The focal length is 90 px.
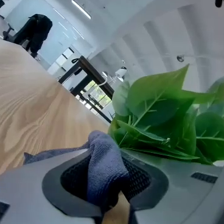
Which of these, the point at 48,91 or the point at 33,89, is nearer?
the point at 33,89

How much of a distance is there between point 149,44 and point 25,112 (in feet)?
13.805

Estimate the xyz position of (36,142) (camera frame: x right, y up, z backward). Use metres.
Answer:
(-0.143, -0.061, -0.140)

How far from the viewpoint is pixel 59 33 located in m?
3.062

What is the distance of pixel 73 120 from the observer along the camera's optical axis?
347mm

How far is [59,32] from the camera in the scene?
3042 millimetres

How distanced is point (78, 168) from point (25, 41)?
2.044 m

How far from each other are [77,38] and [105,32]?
149.0 cm

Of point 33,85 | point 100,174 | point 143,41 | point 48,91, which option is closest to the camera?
point 100,174

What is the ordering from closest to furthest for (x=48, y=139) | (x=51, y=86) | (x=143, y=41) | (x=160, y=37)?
(x=48, y=139) → (x=51, y=86) → (x=160, y=37) → (x=143, y=41)

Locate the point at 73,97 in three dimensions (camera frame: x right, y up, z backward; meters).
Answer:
(-0.260, 0.095, -0.581)

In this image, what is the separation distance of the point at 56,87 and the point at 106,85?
1.485ft

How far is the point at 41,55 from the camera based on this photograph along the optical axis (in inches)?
122.86

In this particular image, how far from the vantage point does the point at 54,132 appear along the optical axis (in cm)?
20.6

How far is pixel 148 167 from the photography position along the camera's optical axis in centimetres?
6.9

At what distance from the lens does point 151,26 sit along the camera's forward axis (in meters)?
2.215

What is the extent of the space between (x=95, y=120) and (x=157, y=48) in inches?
150.00

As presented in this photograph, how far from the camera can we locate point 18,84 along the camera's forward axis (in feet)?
0.593

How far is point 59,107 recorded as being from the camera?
0.320 metres

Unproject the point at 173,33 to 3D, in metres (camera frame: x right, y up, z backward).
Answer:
(1.870, 2.233, -1.899)

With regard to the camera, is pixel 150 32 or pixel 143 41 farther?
pixel 143 41

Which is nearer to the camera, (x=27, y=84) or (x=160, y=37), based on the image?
(x=27, y=84)

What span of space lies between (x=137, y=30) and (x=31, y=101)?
416.9 centimetres
